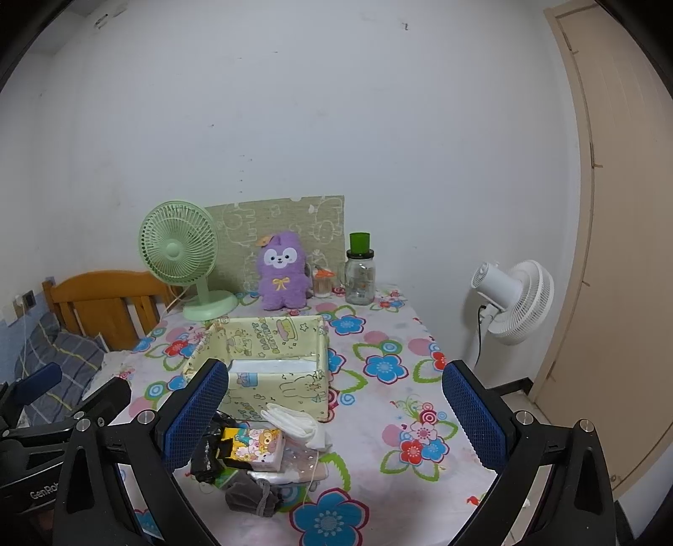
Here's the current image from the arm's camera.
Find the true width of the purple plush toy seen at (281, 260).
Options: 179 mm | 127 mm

127 mm

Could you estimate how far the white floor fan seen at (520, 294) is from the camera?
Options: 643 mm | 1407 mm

643 mm

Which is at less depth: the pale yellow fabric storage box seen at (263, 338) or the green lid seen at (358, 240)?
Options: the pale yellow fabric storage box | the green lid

the pale yellow fabric storage box

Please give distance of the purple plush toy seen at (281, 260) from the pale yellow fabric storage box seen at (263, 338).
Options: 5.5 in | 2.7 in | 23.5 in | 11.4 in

11.4 in

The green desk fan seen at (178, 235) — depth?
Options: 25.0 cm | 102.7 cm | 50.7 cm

50.7 cm

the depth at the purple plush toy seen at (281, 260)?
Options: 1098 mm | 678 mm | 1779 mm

678 mm

